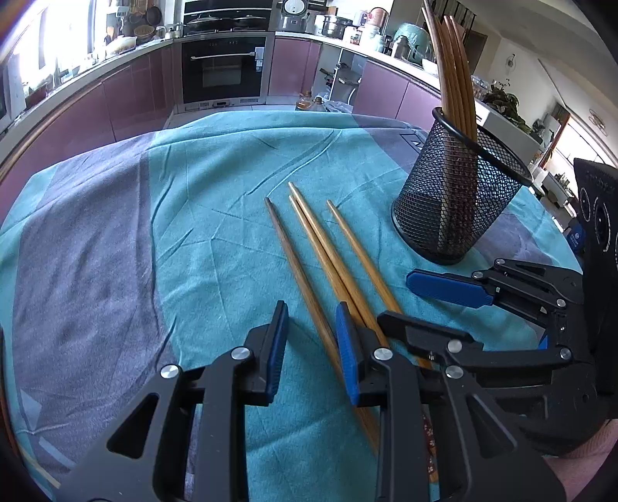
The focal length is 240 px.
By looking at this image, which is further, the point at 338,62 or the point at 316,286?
the point at 338,62

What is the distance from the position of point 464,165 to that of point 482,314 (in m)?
0.113

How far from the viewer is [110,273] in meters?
0.113

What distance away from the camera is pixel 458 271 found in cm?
16.7

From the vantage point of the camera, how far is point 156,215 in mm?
145

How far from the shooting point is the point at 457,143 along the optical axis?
109 millimetres

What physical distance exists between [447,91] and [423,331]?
6.49 inches

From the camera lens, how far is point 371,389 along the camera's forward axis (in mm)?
65

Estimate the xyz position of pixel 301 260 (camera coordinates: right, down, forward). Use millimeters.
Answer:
(-6, 6, 149)

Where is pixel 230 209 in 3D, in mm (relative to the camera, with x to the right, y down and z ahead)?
(-58, -29, 162)

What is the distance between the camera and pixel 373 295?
5.60 inches

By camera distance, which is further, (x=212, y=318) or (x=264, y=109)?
(x=264, y=109)

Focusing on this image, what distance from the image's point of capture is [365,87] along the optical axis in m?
1.077

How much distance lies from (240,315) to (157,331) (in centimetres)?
4.9

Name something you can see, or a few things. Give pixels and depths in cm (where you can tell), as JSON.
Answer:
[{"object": "oven", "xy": [224, 70], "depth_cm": 154.8}, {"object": "black mesh cup", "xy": [456, 205]}]

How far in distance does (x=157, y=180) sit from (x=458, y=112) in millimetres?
242

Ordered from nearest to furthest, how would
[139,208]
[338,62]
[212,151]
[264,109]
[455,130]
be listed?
[455,130] < [139,208] < [212,151] < [338,62] < [264,109]

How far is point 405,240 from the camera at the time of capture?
0.569ft
